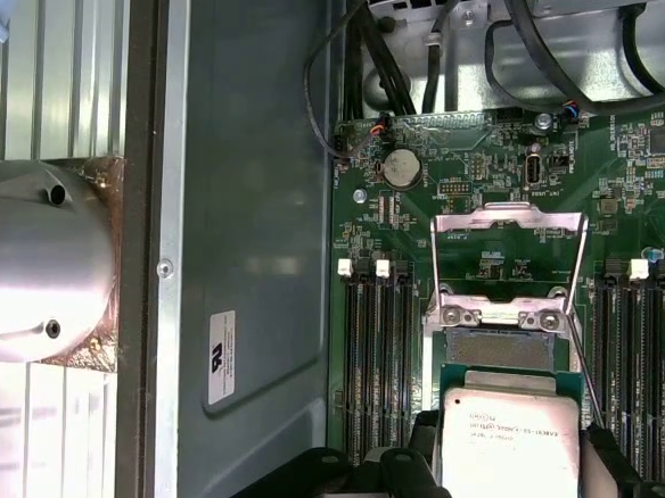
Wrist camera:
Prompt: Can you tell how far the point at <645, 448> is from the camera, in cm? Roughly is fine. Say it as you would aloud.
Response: Twenty-one centimetres

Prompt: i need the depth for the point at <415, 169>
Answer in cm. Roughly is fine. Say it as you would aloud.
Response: Twenty-four centimetres

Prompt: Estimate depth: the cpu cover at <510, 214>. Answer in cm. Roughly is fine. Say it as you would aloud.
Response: Nineteen centimetres

